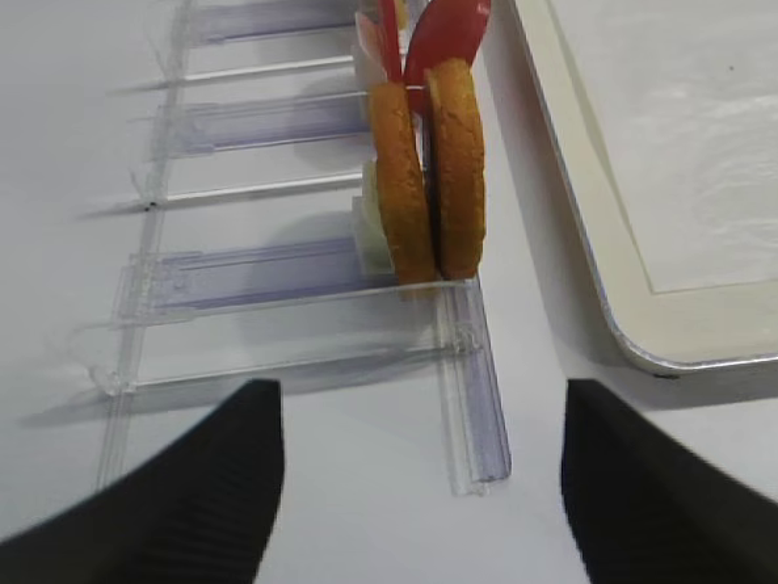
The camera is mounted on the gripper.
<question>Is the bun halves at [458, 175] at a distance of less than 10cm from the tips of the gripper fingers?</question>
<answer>No</answer>
